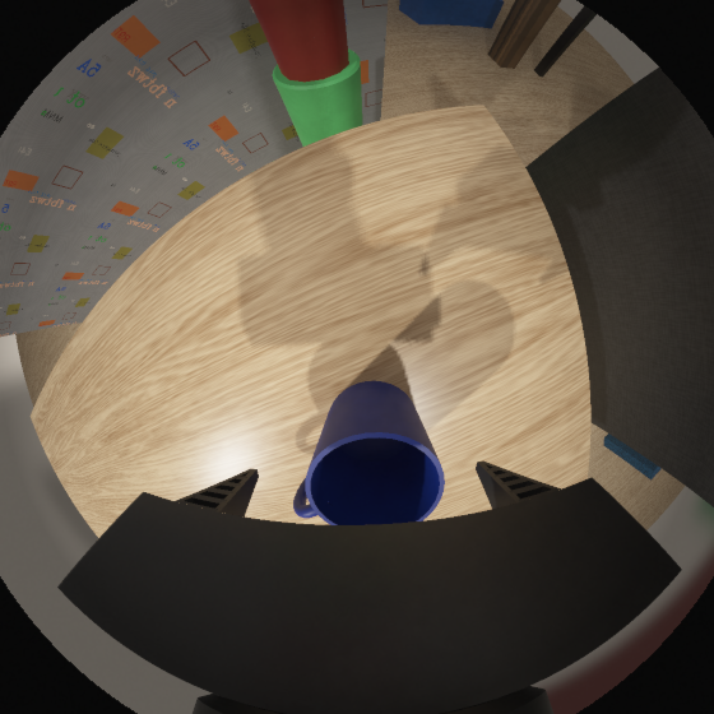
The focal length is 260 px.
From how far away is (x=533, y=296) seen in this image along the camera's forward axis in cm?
19.4

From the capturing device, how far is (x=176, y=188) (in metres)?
0.373

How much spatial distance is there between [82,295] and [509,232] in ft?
3.211

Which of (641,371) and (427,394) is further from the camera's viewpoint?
(641,371)

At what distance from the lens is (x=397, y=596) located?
0.033 meters

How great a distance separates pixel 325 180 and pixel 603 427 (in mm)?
769

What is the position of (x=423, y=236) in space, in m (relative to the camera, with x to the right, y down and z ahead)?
(0.054, -0.097, 0.190)

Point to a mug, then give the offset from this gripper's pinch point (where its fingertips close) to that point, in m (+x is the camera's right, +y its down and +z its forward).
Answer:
[371,464], offset (0.008, 0.043, 0.111)

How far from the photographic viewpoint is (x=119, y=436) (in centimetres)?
24.5

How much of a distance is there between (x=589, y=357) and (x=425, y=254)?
56.5 cm

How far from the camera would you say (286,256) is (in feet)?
0.647

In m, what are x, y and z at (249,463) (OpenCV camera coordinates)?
(-0.110, 0.109, 0.236)

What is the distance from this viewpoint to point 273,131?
1.187 feet

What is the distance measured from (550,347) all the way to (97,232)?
79.4 cm

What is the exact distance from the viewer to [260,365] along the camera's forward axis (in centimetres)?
21.5

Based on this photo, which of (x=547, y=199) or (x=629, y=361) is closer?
(x=629, y=361)

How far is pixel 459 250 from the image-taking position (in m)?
0.191
